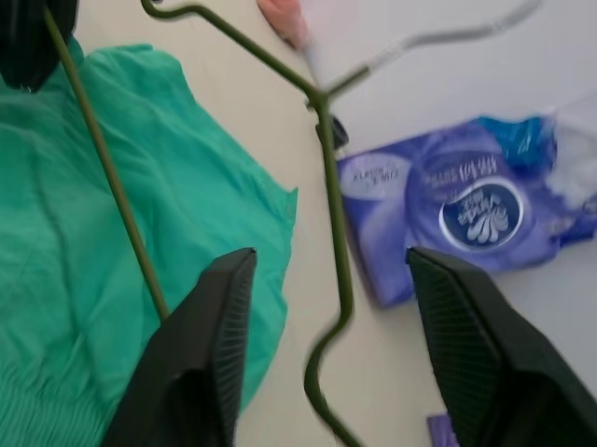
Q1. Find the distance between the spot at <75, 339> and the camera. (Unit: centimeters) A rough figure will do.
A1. ~17 cm

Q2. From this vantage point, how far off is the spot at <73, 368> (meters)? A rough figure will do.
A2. ~0.17 m

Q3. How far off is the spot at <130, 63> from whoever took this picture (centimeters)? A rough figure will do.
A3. ~31 cm

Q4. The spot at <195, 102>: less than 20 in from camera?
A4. yes

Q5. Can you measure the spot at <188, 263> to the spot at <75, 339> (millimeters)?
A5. ~92 mm

